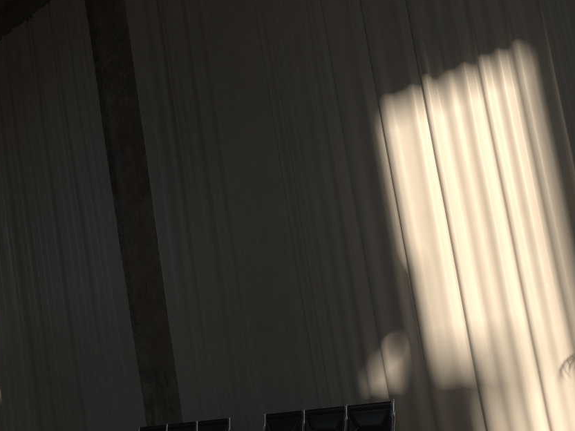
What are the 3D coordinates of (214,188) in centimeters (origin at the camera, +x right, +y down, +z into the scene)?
(-109, -38, 926)

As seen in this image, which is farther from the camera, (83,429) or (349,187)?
(83,429)

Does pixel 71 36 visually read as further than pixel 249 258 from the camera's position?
Yes

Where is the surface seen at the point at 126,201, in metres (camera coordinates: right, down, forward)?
(-2.74, -0.23, 10.56)

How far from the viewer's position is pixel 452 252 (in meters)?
7.07

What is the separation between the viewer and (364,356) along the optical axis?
7.44m

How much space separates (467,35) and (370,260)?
278 cm

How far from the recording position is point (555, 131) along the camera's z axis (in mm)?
6579

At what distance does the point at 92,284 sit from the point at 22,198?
2.65 meters

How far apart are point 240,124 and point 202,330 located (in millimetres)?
3072

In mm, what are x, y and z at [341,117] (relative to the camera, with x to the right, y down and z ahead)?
(691, -1232, 8041)

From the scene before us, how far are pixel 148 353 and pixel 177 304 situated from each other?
4.05ft

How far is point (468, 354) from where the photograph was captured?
679cm

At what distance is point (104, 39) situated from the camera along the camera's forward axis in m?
11.2

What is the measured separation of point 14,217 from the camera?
12175 millimetres

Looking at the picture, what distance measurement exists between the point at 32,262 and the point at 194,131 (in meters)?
4.67

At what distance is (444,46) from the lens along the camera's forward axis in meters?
7.38

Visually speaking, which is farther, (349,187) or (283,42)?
(283,42)

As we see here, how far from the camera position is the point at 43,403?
441 inches

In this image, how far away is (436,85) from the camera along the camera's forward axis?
7.43m

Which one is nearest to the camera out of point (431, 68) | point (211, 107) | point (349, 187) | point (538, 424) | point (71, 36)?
point (538, 424)

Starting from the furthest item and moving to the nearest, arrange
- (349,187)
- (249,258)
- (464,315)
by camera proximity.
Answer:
(249,258), (349,187), (464,315)

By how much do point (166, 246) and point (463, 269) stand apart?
4.84 m
